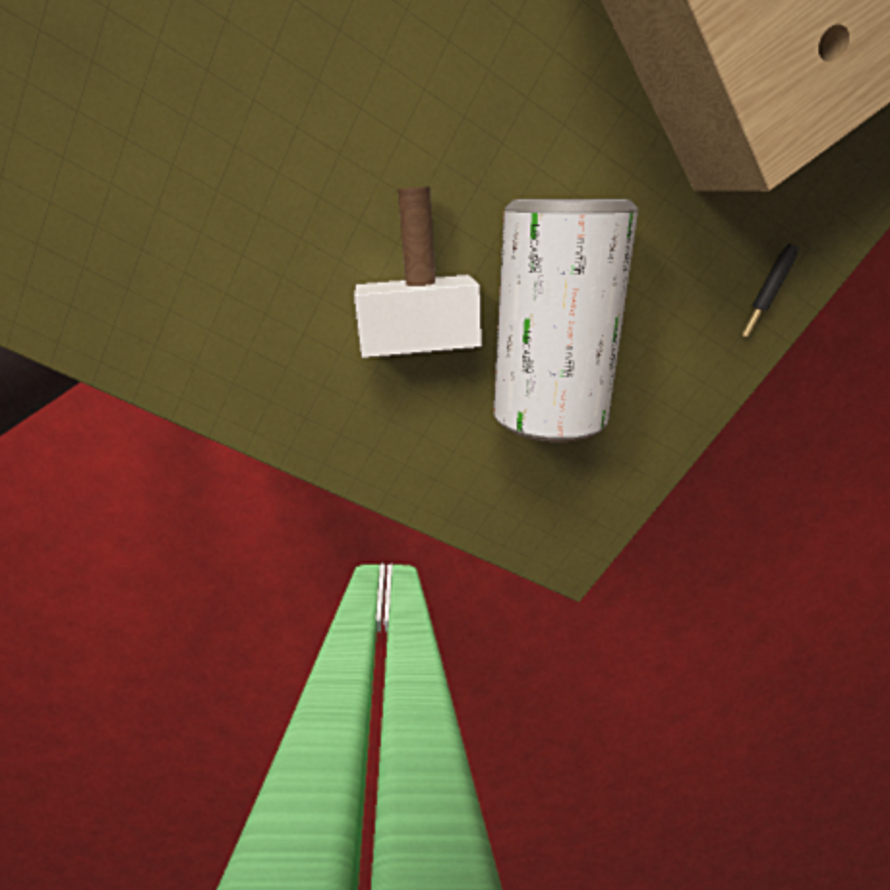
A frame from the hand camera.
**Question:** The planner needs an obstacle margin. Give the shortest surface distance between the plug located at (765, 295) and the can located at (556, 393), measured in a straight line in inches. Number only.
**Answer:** 3.9

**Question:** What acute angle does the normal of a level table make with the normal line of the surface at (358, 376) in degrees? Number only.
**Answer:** 0

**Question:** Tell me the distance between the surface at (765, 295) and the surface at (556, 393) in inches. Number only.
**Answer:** 6.2

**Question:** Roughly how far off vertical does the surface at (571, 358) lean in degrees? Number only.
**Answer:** 86

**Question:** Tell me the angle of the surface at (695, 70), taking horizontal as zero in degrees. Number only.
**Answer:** 90

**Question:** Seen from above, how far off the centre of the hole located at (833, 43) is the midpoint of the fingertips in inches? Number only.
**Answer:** 9.6

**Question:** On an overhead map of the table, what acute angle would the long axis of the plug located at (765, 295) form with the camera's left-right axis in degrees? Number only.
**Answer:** 72

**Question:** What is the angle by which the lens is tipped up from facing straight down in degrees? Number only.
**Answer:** 26

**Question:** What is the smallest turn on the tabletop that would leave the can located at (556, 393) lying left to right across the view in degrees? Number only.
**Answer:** 89

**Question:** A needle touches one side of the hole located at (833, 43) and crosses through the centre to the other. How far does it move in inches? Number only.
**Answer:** 0.5

